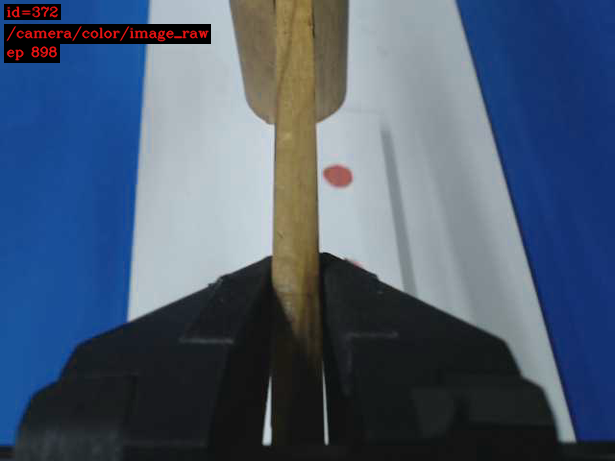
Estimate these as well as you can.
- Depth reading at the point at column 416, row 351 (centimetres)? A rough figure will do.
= 8
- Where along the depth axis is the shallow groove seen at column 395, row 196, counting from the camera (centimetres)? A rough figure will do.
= 37
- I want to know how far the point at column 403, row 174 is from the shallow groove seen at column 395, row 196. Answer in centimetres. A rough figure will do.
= 2
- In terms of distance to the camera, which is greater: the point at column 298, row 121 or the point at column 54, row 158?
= point at column 54, row 158
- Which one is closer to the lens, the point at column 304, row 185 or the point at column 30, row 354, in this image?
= point at column 304, row 185
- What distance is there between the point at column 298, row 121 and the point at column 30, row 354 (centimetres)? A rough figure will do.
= 22
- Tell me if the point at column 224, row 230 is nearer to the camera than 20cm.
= No.
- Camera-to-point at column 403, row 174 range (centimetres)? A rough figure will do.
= 38
